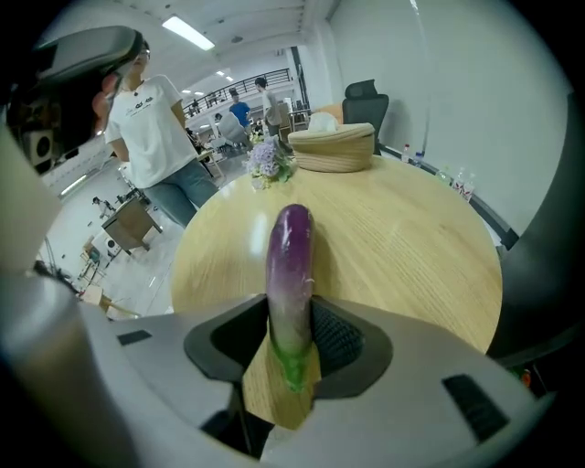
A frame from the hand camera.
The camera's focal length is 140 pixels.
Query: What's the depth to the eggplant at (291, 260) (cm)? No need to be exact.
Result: 10 cm
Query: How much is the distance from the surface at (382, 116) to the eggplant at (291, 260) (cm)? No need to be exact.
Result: 144 cm
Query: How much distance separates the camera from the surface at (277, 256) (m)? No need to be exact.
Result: 0.11 m
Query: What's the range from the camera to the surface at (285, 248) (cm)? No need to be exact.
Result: 11 cm
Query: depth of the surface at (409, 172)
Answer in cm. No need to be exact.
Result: 27 cm
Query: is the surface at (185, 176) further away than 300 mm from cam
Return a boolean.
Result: true
